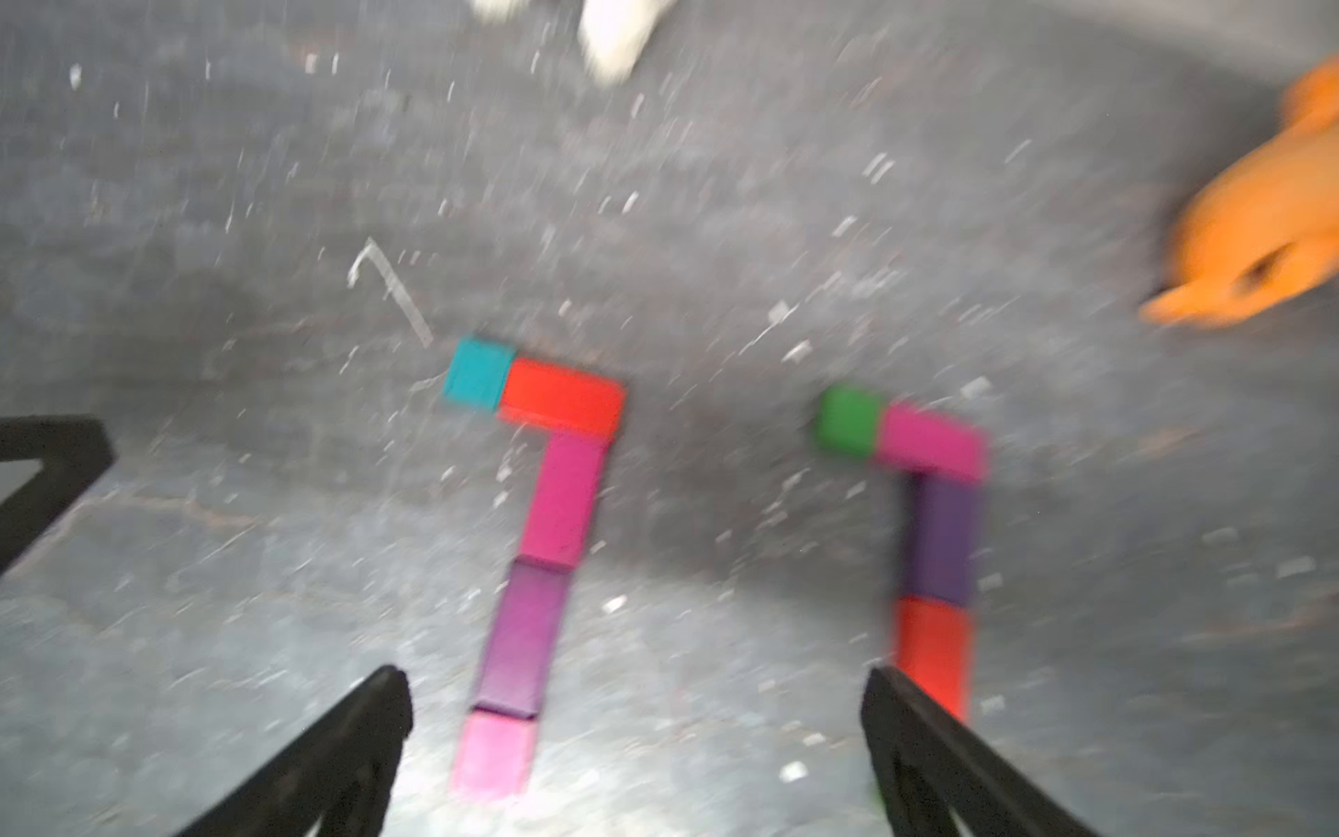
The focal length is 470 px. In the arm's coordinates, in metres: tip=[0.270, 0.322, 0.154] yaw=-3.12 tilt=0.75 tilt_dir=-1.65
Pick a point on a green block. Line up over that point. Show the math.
Green block: at (848, 408)
Going straight down, the gripper lands at: (620, 613)
Error right in the image ≈ 0.120 m
Error up in the image ≈ 0.098 m
Image right, in the arm's axes = (cos(yaw), sin(yaw)) = (cos(-3.12), sin(-3.12)) = (-1.000, -0.022)
Image up, in the arm's axes = (-sin(yaw), cos(yaw)) = (0.022, -1.000)
Move = error right × image right + error up × image up = 0.120 × (-1.000, -0.022) + 0.098 × (0.022, -1.000) = (-0.118, -0.101) m
Target = tip + move = (0.270, 0.322) + (-0.118, -0.101) = (0.152, 0.221) m
Distance to move = √((-0.118)² + (-0.101)²) = 0.155 m
Lined up to begin with (within 0.02 m)? 0.155 ≥ 0.02, so no
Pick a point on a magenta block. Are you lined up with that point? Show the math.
Magenta block: at (574, 455)
Going straight down, the gripper lands at: (620, 613)
Error right in the image ≈ -0.025 m
Error up in the image ≈ 0.071 m
Image right, in the arm's axes = (cos(yaw), sin(yaw)) = (cos(-3.12), sin(-3.12)) = (-1.000, -0.022)
Image up, in the arm's axes = (-sin(yaw), cos(yaw)) = (0.022, -1.000)
Move = error right × image right + error up × image up = -0.025 × (-1.000, -0.022) + 0.071 × (0.022, -1.000) = (0.027, -0.070) m
Target = tip + move = (0.270, 0.322) + (0.027, -0.070) = (0.297, 0.252) m
Distance to move = √(0.027² + (-0.070)²) = 0.075 m
Lined up (within 0.02 m)? 0.075 ≥ 0.02, so no
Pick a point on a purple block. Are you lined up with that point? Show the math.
Purple block: at (527, 620)
Going straight down, the gripper lands at: (620, 613)
Error right in the image ≈ -0.044 m
Error up in the image ≈ -0.002 m
Image right, in the arm's axes = (cos(yaw), sin(yaw)) = (cos(-3.12), sin(-3.12)) = (-1.000, -0.022)
Image up, in the arm's axes = (-sin(yaw), cos(yaw)) = (0.022, -1.000)
Move = error right × image right + error up × image up = -0.044 × (-1.000, -0.022) + (-0.002) × (0.022, -1.000) = (0.044, 0.003) m
Target = tip + move = (0.270, 0.322) + (0.044, 0.003) = (0.314, 0.325) m
Distance to move = √(0.044² + 0.003²) = 0.044 m
Lined up (within 0.02 m)? 0.044 ≥ 0.02, so no
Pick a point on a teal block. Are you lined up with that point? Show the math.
Teal block: at (481, 364)
Going straight down, the gripper lands at: (620, 613)
Error right in the image ≈ -0.075 m
Error up in the image ≈ 0.114 m
Image right, in the arm's axes = (cos(yaw), sin(yaw)) = (cos(-3.12), sin(-3.12)) = (-1.000, -0.022)
Image up, in the arm's axes = (-sin(yaw), cos(yaw)) = (0.022, -1.000)
Move = error right × image right + error up × image up = -0.075 × (-1.000, -0.022) + 0.114 × (0.022, -1.000) = (0.078, -0.112) m
Target = tip + move = (0.270, 0.322) + (0.078, -0.112) = (0.348, 0.210) m
Distance to move = √(0.078² + (-0.112)²) = 0.136 m
Lined up (within 0.02 m)? 0.136 ≥ 0.02, so no
